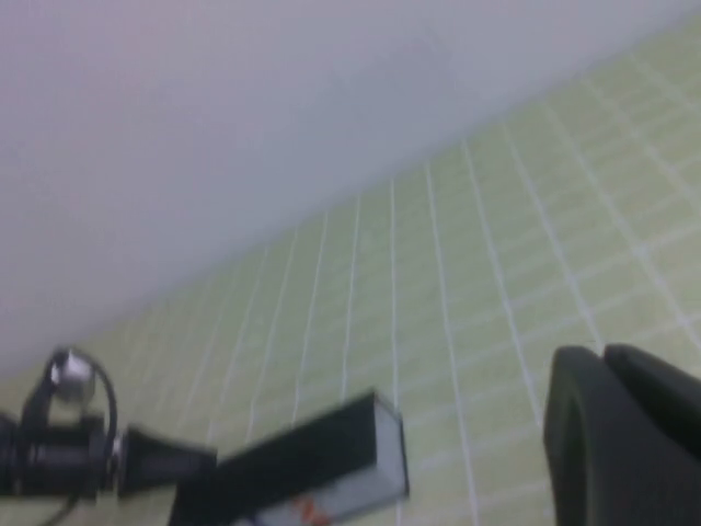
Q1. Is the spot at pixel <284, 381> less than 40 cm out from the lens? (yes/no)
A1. No

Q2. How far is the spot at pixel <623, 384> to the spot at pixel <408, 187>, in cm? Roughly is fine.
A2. 70 cm

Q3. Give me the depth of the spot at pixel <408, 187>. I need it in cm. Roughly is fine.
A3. 79 cm

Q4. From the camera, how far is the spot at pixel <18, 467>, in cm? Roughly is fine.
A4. 45 cm

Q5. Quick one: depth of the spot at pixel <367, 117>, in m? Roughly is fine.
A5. 0.81 m

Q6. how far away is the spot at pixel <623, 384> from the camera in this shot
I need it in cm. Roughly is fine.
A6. 10 cm

